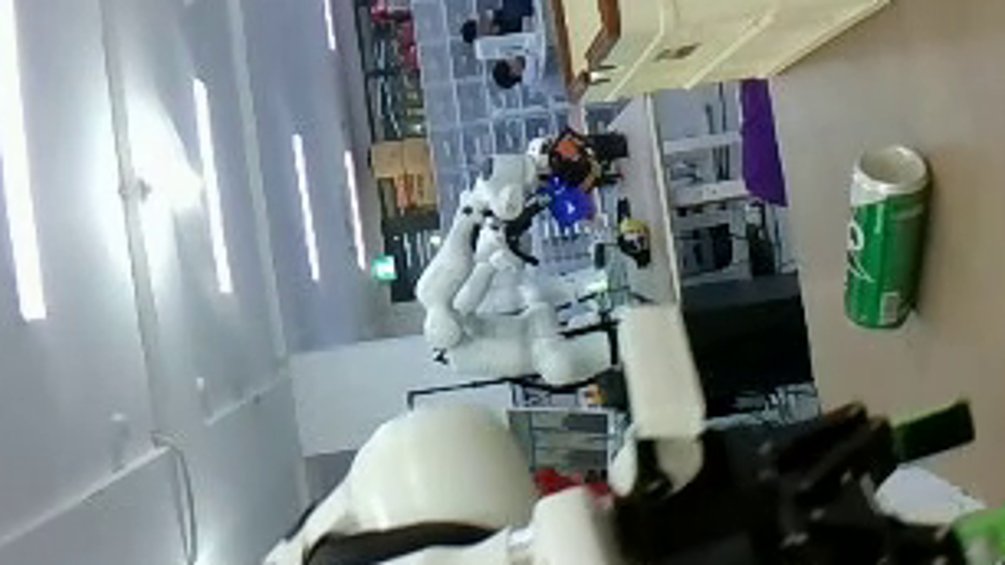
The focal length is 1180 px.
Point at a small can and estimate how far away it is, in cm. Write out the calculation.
Position in the image: (891, 182)
Edge pixels: (880, 327), (892, 150)
Apparent size = √((892 - 880)² + (327 - 150)²) = 177 px
Real size ≈ 13.0 cm
Depth = focal length × real size / apparent size = 1180 × 13.0 / 177 = 86.7 cm
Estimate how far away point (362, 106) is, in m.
5.601
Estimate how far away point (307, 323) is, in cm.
530.2
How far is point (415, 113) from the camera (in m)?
5.608
